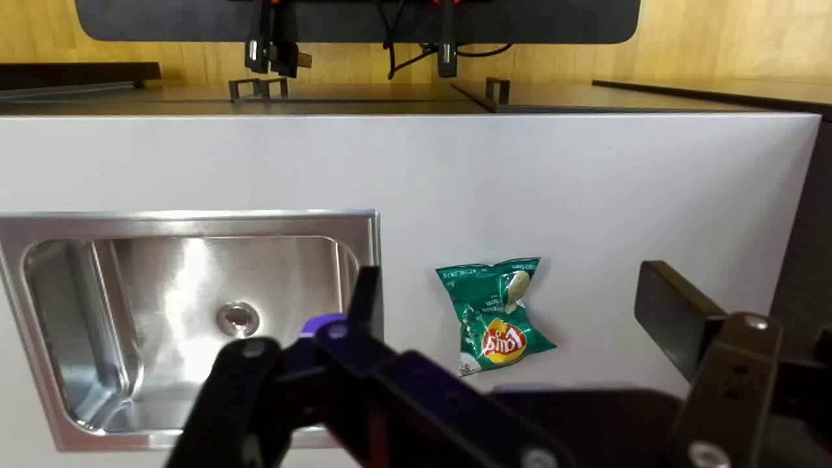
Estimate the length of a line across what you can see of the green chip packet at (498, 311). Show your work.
True span ≈ 13.9 cm
Edge pixels: (488, 265), (510, 364)
Span in pixels = √((510 - 488)² + (364 - 265)²) = 101 px
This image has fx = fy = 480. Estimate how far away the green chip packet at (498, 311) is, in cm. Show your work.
Distance = focal length × true span / span in pixels = 480 × 13.9 / 101 = 66.1 cm
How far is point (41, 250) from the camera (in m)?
0.59
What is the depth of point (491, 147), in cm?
56.4
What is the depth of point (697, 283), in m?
0.62
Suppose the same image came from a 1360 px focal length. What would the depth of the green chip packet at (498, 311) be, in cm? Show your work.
Distance = focal length × true span / span in pixels = 1360 × 13.9 / 101 = 187.2 cm
